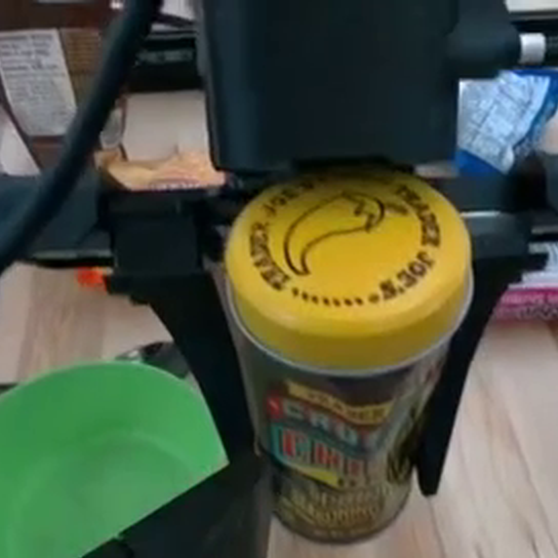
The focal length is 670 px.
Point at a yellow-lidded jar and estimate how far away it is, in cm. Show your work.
Location: (349, 238)
Opposite edges: (243, 365), (443, 346)
Apparent span = √((443 − 243)² + (365 − 346)²) = 201 px
True span ≈ 4.3 cm
Depth = focal length × true span / apparent span = 670 × 4.3 / 201 = 14.3 cm
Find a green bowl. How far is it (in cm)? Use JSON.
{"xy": [89, 444], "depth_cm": 33.7}
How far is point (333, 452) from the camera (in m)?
0.160
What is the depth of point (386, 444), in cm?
16.2
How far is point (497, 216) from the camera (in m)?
0.196
